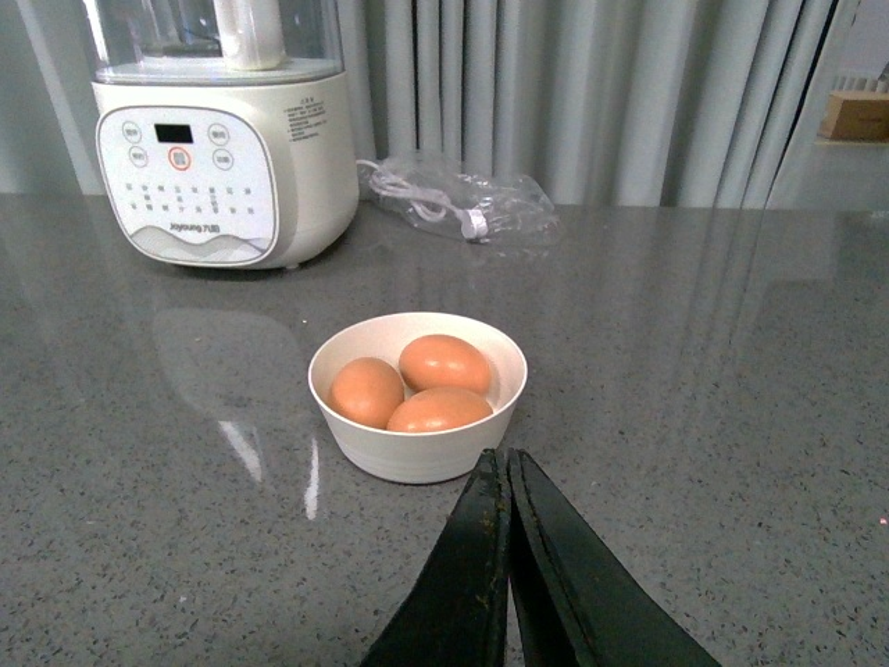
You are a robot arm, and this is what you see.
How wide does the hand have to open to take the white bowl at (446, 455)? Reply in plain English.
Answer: I'd say 10.9 cm.
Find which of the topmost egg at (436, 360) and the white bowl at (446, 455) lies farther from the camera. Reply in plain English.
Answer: Looks like the topmost egg.
